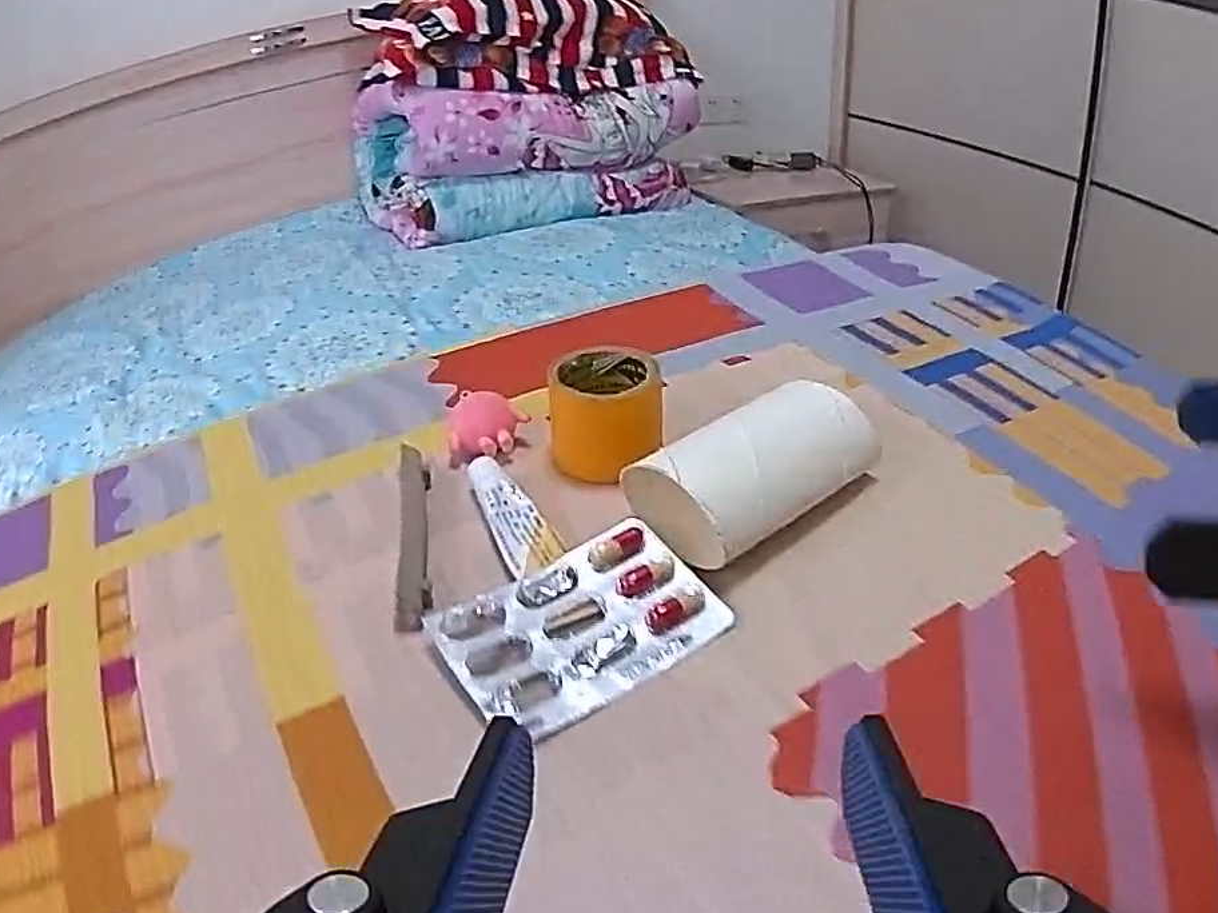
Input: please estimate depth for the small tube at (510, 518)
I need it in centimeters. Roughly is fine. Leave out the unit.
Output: 31
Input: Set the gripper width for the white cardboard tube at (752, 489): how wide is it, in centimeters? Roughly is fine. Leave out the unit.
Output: 5
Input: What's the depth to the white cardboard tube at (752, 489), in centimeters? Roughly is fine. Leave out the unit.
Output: 29
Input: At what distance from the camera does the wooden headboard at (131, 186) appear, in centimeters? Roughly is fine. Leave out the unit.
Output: 135
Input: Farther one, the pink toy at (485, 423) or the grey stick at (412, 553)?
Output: pink toy
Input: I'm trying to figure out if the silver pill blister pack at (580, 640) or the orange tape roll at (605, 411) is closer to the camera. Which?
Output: silver pill blister pack
